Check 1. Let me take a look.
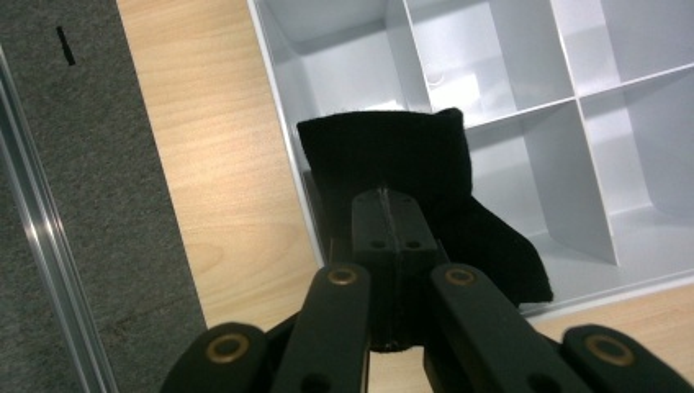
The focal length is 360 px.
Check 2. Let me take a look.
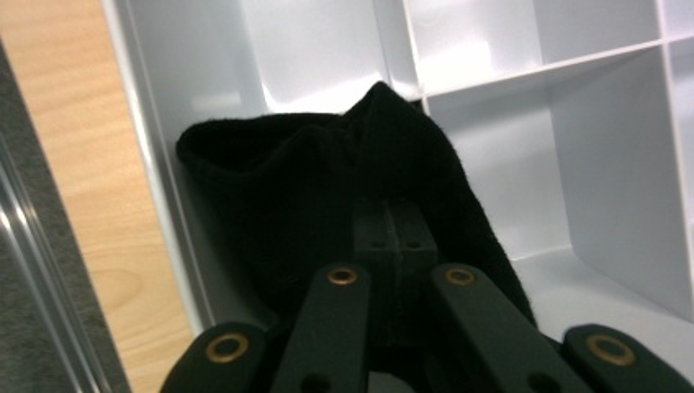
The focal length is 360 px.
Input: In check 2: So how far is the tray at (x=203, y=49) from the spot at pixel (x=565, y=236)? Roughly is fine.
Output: 16 cm
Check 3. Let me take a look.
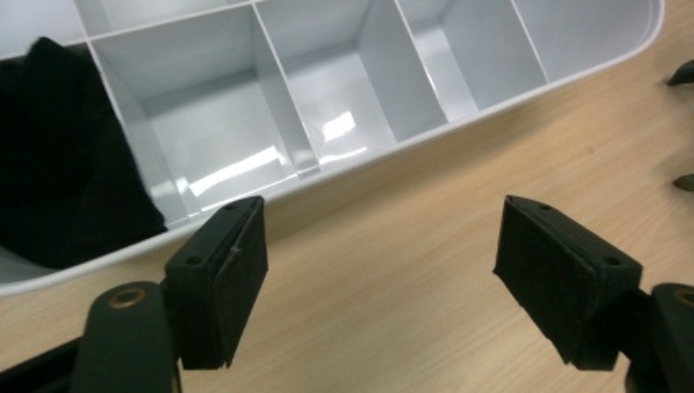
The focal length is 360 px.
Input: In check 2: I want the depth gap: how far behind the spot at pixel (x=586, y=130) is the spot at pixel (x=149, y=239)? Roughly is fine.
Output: 3 cm
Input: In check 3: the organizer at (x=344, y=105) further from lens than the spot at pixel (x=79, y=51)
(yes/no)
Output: yes
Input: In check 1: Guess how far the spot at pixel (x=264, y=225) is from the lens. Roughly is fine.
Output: 22 cm
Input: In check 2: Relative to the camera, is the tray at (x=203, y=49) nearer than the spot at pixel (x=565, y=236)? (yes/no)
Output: yes
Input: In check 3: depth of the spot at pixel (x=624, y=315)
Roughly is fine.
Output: 7 cm
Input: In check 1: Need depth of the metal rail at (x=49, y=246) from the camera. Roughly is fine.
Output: 96 cm
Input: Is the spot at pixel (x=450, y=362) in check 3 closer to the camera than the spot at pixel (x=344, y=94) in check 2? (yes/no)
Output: no
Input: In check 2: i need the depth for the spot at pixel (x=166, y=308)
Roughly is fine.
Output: 16 cm
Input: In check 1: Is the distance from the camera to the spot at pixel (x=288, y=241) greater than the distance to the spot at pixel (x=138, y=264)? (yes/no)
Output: no
